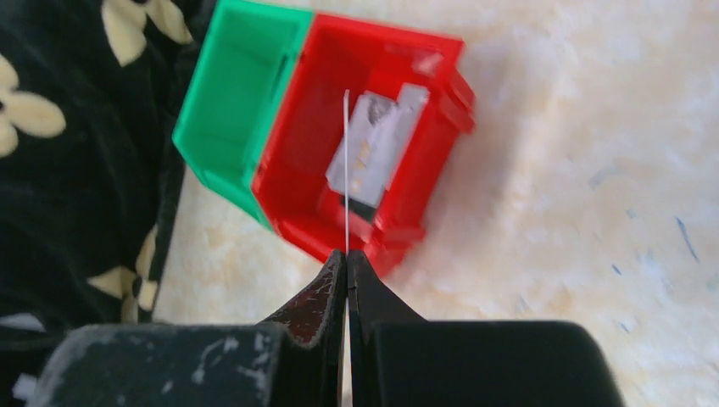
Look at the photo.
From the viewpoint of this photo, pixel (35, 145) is 365mm away.
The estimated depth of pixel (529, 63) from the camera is 261mm.
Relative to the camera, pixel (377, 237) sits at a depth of 223mm.
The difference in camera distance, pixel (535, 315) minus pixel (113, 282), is -192mm.
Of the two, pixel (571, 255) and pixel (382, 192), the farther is pixel (382, 192).
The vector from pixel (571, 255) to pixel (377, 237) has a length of 128mm.
